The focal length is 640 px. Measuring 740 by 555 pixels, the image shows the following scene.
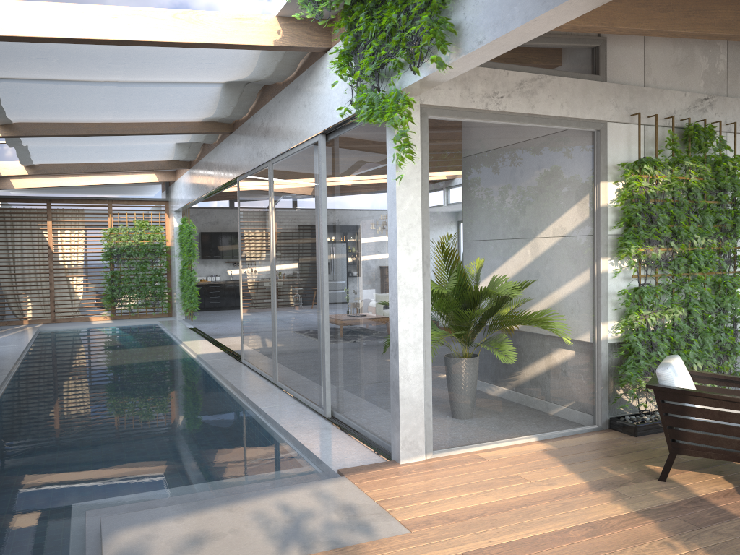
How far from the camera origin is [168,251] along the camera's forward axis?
17.0 meters

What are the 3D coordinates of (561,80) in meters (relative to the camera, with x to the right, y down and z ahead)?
(1.56, -1.61, 5.23)

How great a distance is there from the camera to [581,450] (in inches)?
196

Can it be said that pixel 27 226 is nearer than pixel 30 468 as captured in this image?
No

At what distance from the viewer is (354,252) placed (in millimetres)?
5654

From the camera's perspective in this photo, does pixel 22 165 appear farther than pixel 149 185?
No

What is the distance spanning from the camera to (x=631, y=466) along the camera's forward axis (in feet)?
15.1

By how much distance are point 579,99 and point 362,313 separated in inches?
100

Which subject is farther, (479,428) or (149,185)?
(149,185)

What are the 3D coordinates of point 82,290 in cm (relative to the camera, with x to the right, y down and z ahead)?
(-750, 33, 1669)

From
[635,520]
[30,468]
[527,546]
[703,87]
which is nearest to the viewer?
[527,546]

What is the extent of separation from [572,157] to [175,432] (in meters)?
4.34

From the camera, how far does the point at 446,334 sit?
4.93 meters

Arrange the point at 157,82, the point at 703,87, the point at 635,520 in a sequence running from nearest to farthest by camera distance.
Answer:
the point at 635,520 < the point at 703,87 < the point at 157,82

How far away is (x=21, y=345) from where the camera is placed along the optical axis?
38.4 ft

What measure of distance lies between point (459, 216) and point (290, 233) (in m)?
2.66

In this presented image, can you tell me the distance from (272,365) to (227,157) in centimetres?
371

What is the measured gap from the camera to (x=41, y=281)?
1585 cm

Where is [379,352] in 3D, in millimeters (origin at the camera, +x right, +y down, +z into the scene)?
(80, 610, 5230)

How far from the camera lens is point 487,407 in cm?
509

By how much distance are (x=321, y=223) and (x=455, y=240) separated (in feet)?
5.49

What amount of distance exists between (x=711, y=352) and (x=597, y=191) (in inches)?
72.9

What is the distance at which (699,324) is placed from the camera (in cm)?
565
